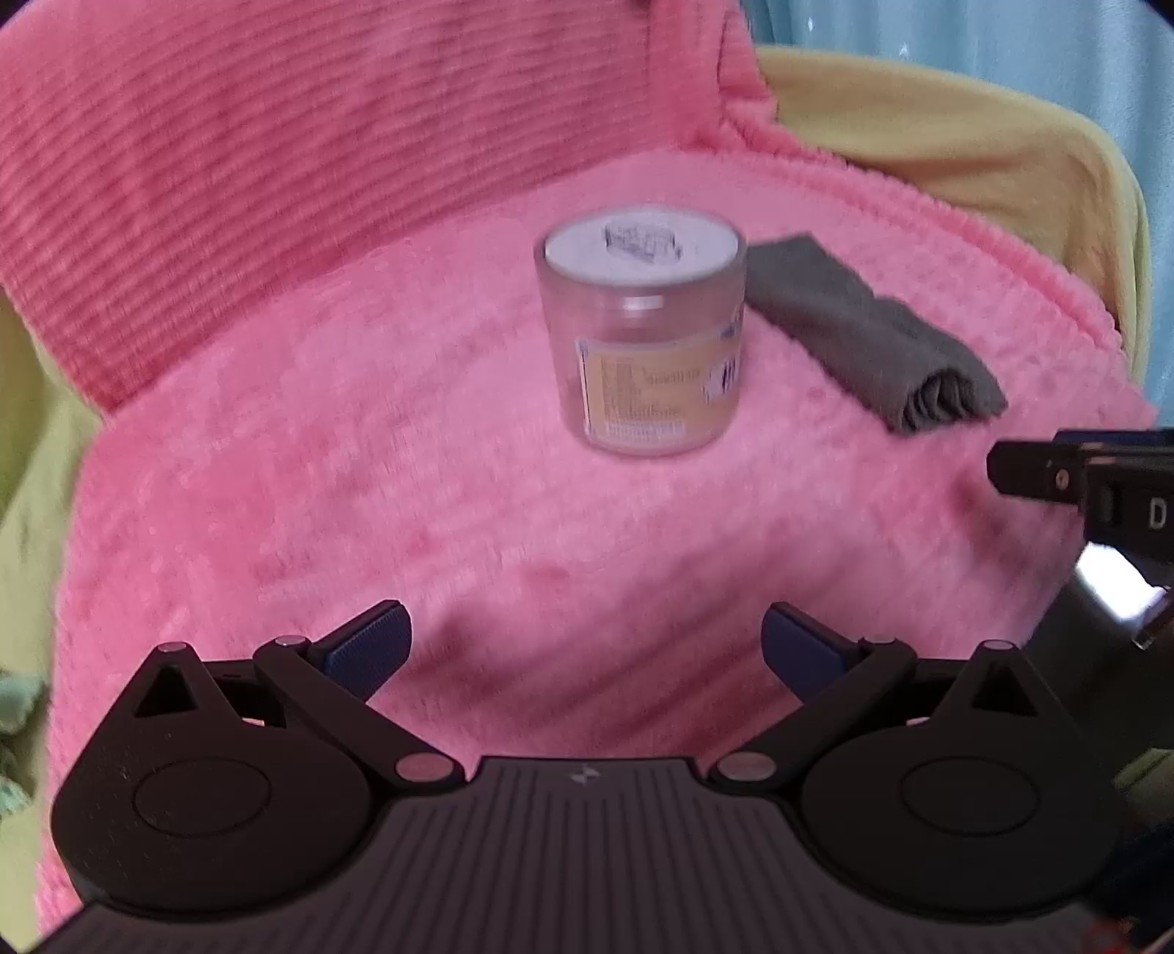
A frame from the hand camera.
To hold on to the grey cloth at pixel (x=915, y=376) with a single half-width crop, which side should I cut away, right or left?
Left.

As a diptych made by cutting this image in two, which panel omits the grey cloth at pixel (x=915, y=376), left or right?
Left.

